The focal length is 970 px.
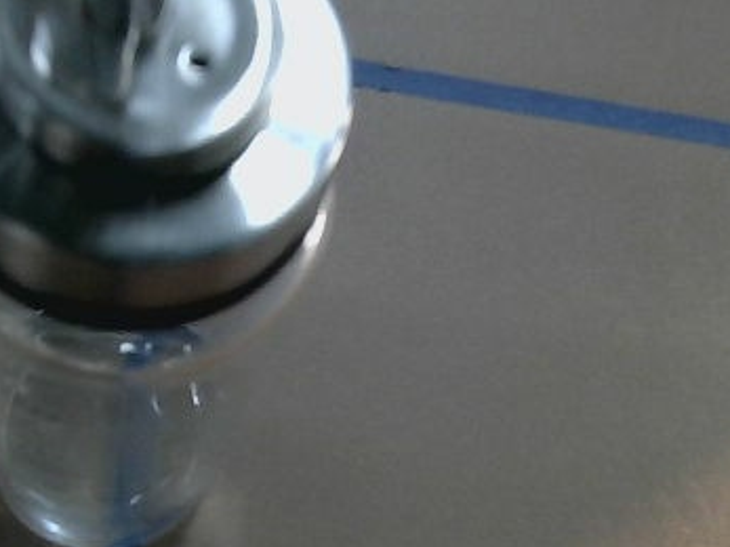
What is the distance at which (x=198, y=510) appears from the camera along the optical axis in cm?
25.8

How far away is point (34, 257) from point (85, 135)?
16mm

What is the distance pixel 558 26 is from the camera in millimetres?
357

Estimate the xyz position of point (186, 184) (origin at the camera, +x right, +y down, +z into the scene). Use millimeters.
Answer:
(-21, -11, 115)

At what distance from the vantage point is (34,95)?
0.358 ft

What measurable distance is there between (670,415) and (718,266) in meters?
0.057

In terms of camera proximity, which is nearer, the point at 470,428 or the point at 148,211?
the point at 148,211

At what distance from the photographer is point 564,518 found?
0.287m

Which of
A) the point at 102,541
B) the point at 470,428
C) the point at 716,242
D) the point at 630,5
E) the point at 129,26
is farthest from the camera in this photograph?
the point at 630,5

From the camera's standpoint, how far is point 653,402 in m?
0.310

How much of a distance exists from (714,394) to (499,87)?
0.121 metres

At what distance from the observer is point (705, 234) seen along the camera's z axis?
34.0cm

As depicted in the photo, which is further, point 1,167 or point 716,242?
point 716,242

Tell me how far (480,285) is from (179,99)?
0.206 meters

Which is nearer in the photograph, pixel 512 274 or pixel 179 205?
pixel 179 205

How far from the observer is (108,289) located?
117 millimetres

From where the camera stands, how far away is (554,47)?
0.353 meters

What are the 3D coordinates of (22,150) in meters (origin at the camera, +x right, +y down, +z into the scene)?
(-0.040, -0.015, 0.111)

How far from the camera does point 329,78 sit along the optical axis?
12.8 centimetres

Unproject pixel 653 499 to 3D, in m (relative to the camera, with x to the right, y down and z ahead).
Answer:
(0.085, 0.068, 0.298)

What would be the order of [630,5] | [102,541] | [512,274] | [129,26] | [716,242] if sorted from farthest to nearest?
[630,5], [716,242], [512,274], [102,541], [129,26]

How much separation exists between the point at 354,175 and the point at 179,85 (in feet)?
0.654
